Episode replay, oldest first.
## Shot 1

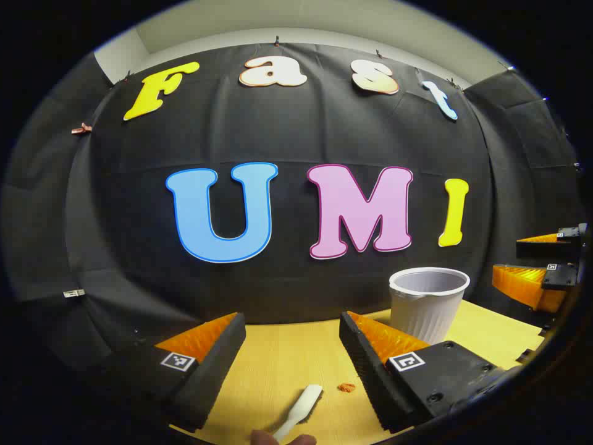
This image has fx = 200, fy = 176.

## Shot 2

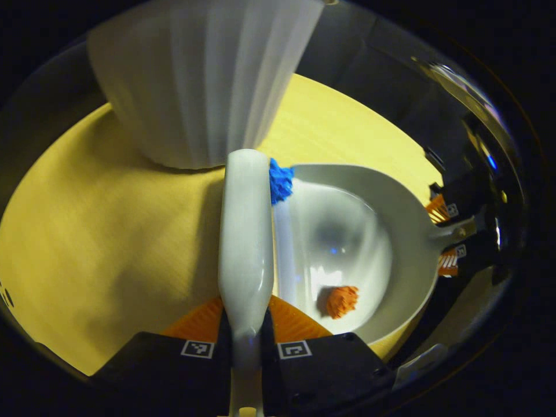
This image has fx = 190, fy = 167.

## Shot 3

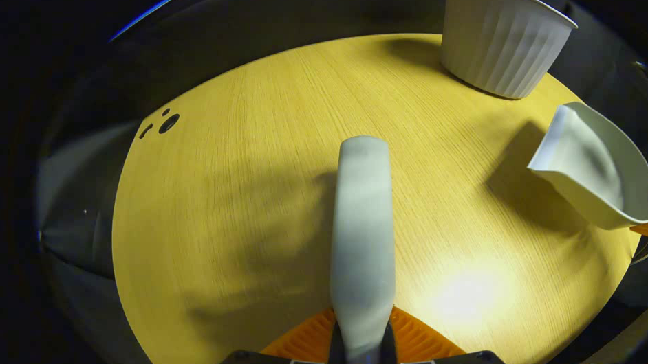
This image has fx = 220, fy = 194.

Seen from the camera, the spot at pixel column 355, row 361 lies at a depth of 75 mm.
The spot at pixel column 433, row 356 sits 57 mm from the camera.
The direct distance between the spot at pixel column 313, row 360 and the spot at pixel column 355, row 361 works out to 28 mm.
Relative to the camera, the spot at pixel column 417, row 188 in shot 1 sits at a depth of 485 mm.
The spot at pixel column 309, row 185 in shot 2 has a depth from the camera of 217 mm.
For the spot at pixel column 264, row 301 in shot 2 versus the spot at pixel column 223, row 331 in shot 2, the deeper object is the spot at pixel column 264, row 301 in shot 2.
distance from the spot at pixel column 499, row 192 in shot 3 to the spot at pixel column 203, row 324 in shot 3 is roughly 371 mm
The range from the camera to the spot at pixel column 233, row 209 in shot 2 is 114 mm.
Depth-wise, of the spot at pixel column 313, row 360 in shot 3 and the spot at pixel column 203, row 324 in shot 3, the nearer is the spot at pixel column 313, row 360 in shot 3.
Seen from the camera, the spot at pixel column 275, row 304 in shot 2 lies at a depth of 114 mm.
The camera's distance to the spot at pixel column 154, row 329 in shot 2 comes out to 115 mm.
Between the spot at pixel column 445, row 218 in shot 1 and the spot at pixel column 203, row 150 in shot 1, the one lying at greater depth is the spot at pixel column 445, row 218 in shot 1.
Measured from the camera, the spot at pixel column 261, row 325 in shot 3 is 163 mm away.
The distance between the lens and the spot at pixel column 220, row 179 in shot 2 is 192 mm.
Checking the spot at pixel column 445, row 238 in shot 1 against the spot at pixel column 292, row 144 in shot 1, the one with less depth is the spot at pixel column 292, row 144 in shot 1.
